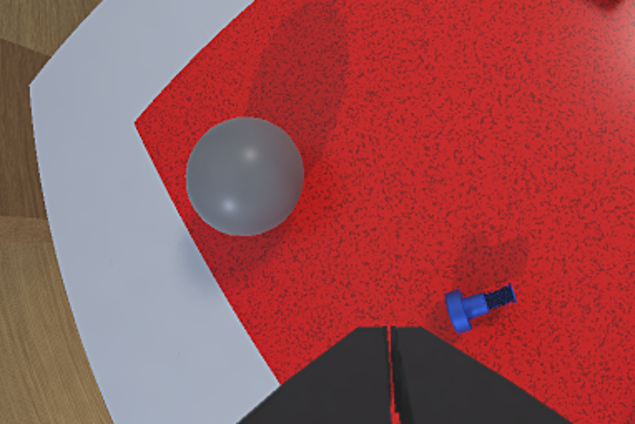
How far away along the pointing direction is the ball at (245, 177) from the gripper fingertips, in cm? Roughly 9.3cm.
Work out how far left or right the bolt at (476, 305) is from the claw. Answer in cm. Best guess: 4.8cm to the right.
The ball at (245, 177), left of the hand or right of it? Left, as far as I can tell.
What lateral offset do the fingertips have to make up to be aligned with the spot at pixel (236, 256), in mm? Just about 91mm to the left.
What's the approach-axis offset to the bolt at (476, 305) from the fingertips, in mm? About 83mm along the axis.
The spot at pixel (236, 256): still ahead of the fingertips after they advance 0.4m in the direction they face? No.
